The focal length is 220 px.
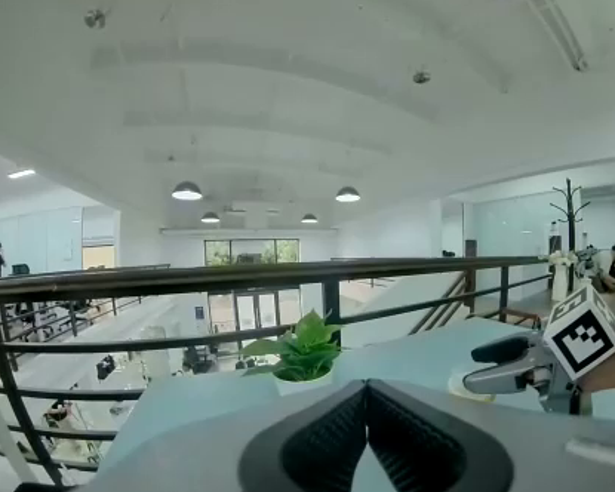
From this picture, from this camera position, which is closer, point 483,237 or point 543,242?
point 543,242

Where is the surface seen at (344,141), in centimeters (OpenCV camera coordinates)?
(74.2, -232.9, 476.3)

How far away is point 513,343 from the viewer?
21.9 cm

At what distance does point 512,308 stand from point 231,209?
6.739 m

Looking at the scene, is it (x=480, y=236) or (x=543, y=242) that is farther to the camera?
(x=480, y=236)

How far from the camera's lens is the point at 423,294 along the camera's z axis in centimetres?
282.6

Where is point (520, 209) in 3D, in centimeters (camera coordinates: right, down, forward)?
(443.4, -93.9, 343.0)

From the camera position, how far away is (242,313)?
8114 mm

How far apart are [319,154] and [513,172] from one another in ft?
13.422

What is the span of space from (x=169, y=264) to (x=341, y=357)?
708.8 centimetres

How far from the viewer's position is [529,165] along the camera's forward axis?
6.990ft

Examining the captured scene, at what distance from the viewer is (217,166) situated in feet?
17.561

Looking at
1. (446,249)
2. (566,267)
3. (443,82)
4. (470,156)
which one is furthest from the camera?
(446,249)

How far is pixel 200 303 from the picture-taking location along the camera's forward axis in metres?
7.633

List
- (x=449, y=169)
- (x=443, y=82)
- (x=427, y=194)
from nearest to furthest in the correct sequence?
(x=443, y=82) → (x=449, y=169) → (x=427, y=194)

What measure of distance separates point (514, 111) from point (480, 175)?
1.159m

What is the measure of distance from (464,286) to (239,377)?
3.835 meters

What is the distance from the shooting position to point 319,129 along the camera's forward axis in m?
4.462

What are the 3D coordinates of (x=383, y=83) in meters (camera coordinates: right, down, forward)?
(1.053, -2.613, 3.060)

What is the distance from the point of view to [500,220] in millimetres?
3930

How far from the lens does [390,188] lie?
16.799 ft

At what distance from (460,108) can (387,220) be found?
9.695 ft

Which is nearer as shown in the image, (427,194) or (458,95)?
(458,95)
